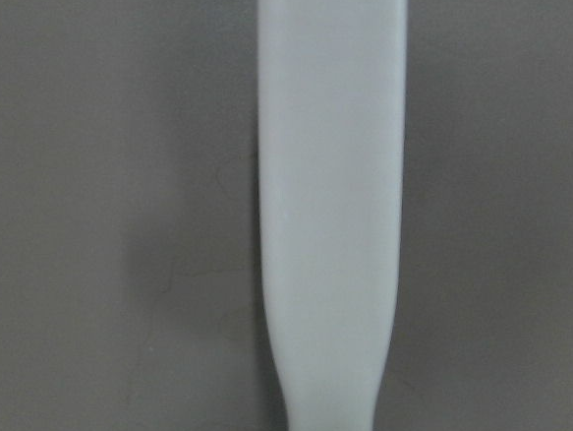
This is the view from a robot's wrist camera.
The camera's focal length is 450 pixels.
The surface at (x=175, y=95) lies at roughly 19.5 cm from the camera.
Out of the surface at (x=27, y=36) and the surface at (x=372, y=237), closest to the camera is the surface at (x=372, y=237).
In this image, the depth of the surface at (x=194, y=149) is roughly 19.7 cm.
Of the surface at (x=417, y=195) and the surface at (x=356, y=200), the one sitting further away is the surface at (x=417, y=195).
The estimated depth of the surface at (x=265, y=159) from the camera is 11.8 cm.
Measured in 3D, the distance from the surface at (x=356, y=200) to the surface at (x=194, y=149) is 10.3 cm.
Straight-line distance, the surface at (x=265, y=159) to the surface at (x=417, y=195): 10.1 cm.
